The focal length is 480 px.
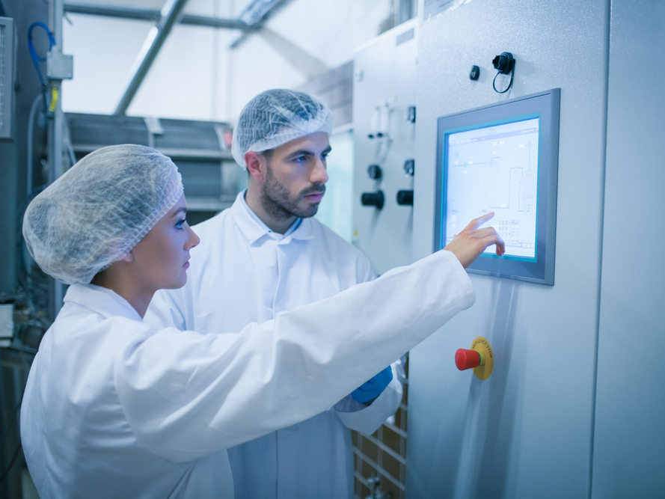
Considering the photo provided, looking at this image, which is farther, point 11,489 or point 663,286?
point 11,489

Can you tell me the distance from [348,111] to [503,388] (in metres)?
1.79

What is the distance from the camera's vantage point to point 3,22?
1373 millimetres

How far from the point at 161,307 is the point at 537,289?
833 mm

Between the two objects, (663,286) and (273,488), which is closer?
(663,286)

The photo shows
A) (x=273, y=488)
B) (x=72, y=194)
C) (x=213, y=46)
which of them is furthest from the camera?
(x=213, y=46)

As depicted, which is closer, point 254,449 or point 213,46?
point 254,449

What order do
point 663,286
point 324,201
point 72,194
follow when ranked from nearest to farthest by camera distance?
point 663,286, point 72,194, point 324,201

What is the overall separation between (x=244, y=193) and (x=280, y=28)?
249 centimetres

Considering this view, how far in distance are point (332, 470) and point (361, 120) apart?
1.17m

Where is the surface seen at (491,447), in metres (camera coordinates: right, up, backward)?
(0.31, -0.39, -0.94)

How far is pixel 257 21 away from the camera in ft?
12.5

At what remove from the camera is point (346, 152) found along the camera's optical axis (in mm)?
2158

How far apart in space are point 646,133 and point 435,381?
26.4 inches

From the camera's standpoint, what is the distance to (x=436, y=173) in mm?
1073

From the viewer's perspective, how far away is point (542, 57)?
0.81 meters

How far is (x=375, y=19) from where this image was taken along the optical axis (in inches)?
89.7

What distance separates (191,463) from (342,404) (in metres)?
0.48

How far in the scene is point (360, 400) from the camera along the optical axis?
3.79ft

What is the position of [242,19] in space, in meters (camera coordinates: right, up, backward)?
(-0.73, 1.88, -3.91)

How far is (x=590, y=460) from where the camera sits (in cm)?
75

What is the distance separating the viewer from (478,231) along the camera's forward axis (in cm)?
88

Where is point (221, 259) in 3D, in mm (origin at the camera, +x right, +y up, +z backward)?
(-291, -27, -1251)
